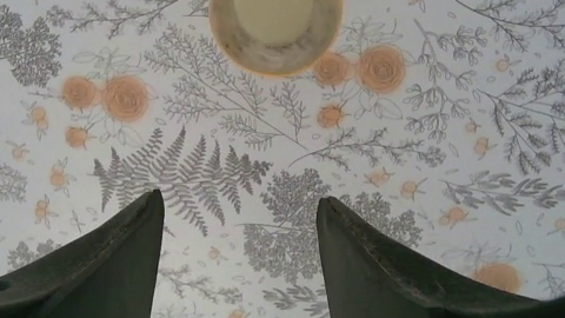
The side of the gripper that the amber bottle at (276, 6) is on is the right.
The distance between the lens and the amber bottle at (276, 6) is 17.7 centimeters.
